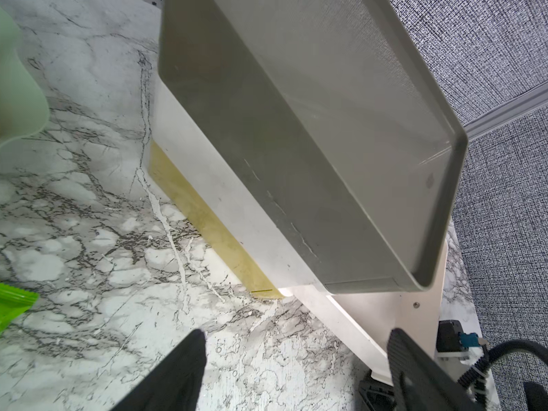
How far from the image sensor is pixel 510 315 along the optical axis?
0.55 metres

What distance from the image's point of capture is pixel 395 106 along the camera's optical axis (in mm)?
166

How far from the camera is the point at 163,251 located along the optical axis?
0.832 feet

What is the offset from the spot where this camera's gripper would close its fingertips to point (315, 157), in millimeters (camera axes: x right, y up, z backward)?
(12, 72, -8)

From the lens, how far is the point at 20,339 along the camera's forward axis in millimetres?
190

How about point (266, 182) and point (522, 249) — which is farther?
point (522, 249)

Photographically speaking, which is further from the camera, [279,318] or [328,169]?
[279,318]

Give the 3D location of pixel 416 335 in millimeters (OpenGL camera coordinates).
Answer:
(178, -152, -273)

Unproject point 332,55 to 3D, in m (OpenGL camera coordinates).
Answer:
(0.036, 0.085, -0.138)

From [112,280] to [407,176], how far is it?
10.50 inches

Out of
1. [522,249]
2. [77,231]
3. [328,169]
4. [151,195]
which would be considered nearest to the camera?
[328,169]

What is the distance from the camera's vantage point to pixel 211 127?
0.458ft

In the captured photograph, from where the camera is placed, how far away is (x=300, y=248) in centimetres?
15.0

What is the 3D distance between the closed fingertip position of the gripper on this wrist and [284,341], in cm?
22.6

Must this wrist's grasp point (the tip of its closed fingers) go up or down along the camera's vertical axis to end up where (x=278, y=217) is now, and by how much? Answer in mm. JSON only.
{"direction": "up", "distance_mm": 44}

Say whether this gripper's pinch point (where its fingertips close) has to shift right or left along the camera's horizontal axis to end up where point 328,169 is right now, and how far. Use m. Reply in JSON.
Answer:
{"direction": "right", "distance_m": 0.018}

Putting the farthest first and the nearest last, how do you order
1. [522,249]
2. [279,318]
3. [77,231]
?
[522,249], [279,318], [77,231]

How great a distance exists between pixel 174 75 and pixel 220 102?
0.118ft

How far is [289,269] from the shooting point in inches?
7.11

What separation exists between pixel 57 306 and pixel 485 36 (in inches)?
29.61

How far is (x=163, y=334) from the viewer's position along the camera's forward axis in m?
0.23

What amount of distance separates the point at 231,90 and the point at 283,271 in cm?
13.2

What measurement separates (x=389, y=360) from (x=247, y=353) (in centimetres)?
21.8

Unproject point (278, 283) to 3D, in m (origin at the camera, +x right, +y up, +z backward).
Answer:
(0.005, -0.067, -0.210)

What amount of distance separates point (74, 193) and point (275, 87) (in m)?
0.23

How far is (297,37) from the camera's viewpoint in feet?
0.41

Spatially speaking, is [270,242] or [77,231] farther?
[77,231]
